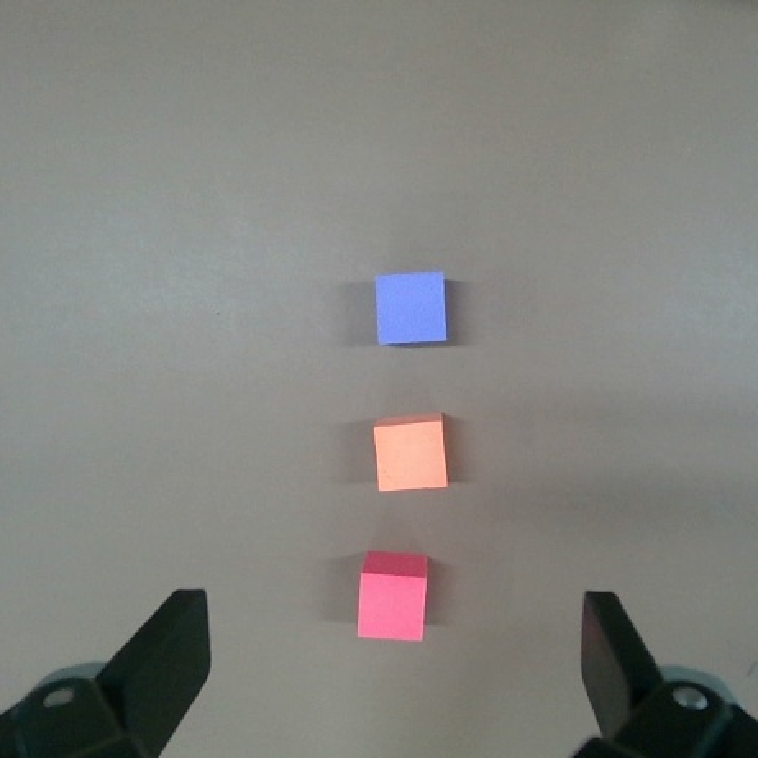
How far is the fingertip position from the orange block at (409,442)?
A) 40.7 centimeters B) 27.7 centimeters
A
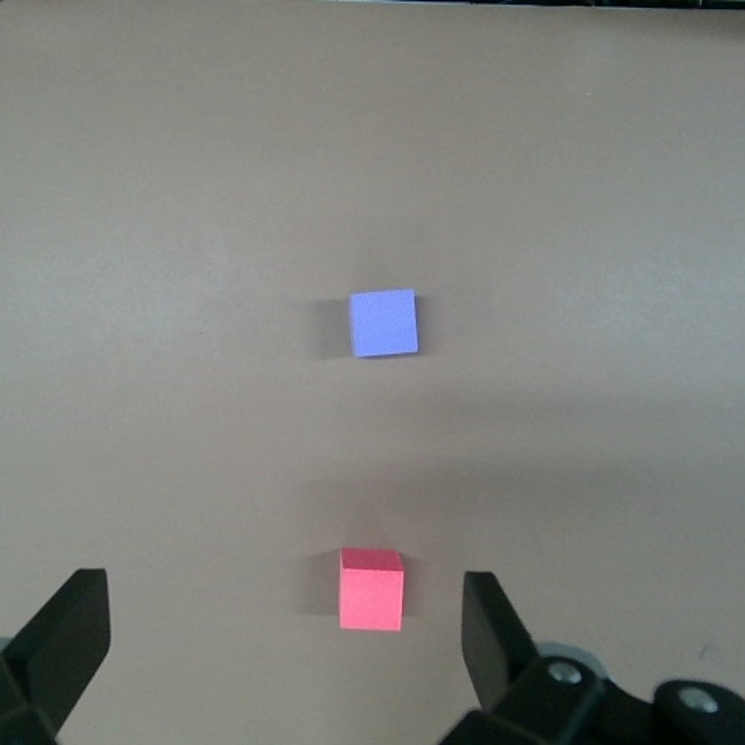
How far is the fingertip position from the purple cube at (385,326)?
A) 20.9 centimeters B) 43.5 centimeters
B
